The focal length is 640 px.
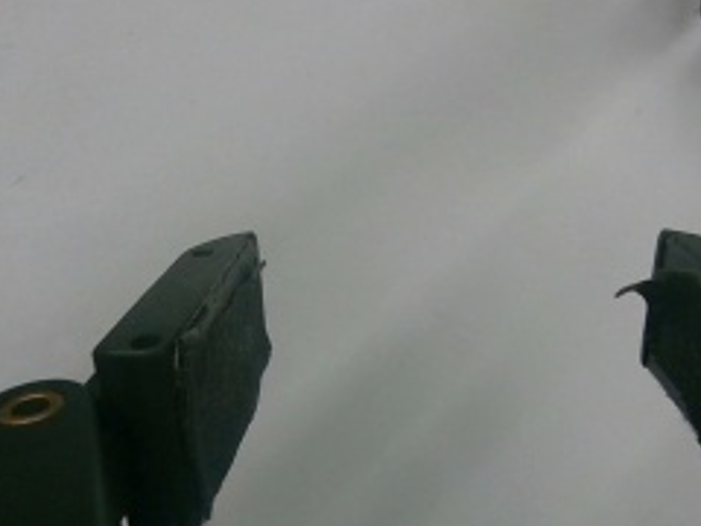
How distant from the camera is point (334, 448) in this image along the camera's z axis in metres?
0.169

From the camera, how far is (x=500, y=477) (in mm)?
167

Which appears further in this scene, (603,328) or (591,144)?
(591,144)

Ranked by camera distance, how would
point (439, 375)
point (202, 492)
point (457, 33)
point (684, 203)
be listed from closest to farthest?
point (202, 492) < point (439, 375) < point (684, 203) < point (457, 33)

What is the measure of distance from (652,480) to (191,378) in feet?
0.476

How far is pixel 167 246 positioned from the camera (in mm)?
189

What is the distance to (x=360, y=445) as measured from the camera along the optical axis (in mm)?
169

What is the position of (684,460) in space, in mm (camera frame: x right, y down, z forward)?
(95, 56, 169)

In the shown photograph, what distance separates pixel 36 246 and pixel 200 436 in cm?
13.2

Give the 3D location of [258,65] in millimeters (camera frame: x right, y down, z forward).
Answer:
(-29, -64, 213)

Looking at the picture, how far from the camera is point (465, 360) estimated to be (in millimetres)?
178

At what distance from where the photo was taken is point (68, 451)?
67mm

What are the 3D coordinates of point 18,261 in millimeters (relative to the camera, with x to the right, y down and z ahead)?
(-92, 0, 186)

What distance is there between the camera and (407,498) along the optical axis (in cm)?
16.4

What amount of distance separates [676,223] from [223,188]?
0.143 meters

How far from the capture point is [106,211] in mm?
192

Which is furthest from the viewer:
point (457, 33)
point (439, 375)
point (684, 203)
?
point (457, 33)

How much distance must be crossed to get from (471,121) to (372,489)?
0.119m

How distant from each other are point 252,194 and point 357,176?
0.032 metres

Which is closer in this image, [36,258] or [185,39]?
[36,258]

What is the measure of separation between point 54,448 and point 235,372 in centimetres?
2.9

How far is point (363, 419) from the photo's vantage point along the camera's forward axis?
172mm

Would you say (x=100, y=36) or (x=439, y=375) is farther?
(x=100, y=36)
